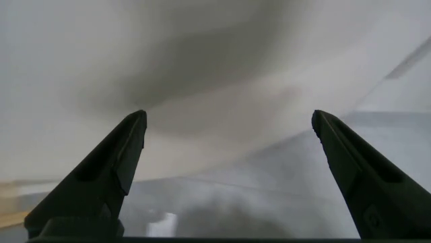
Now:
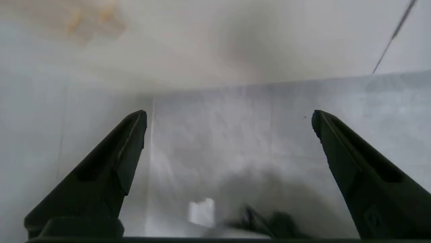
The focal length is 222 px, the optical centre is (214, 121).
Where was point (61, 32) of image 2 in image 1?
out of view
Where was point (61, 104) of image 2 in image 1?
out of view
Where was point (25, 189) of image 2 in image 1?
out of view
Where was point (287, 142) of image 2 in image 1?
[260, 172]
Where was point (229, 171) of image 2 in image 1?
[194, 200]
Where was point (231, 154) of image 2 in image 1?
[197, 180]
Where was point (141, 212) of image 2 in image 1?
hidden
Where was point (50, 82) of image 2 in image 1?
out of view
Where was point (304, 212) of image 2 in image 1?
out of view
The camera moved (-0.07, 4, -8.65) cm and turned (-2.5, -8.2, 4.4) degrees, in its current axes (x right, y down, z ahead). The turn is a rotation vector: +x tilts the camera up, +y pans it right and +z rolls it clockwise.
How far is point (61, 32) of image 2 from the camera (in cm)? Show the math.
Same point in image 1: out of view, so can't triangulate
Estimated depth ≈ 39.2 cm
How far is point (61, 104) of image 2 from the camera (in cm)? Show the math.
Same point in image 1: out of view, so can't triangulate
Estimated depth ≈ 68.7 cm
